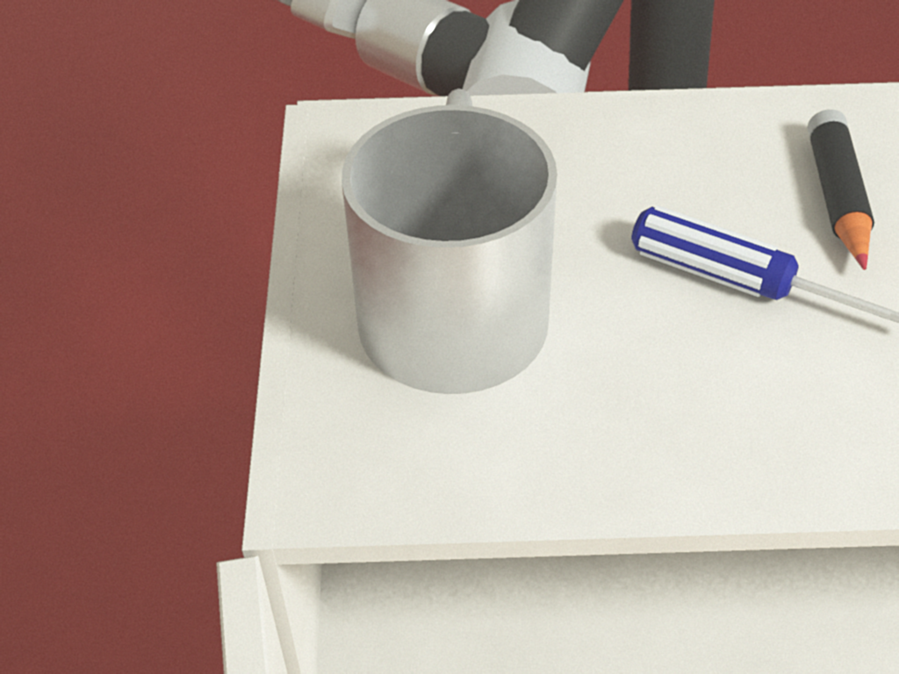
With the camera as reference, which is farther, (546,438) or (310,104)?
(310,104)

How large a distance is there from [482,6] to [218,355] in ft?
4.104

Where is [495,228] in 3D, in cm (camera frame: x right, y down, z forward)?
(1.8, -4.3, 50.3)

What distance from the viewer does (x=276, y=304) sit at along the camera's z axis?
1.662 feet

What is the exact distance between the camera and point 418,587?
1.899 ft

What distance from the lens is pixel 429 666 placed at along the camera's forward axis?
1.813 ft

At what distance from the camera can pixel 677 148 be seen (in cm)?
56.6

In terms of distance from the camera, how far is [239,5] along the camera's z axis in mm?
3168

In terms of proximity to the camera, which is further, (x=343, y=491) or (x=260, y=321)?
(x=260, y=321)

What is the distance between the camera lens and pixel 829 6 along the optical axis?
10.218ft

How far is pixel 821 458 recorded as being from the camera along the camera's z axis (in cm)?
45.2

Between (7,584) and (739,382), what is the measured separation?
1843 millimetres

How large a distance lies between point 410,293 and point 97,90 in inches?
106.12

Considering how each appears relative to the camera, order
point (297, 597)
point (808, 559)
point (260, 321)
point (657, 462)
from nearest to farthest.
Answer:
point (657, 462)
point (297, 597)
point (808, 559)
point (260, 321)

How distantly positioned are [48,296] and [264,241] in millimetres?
440

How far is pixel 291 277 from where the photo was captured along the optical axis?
516 mm

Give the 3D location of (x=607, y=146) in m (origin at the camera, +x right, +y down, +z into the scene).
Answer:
(0.071, -0.085, 0.568)
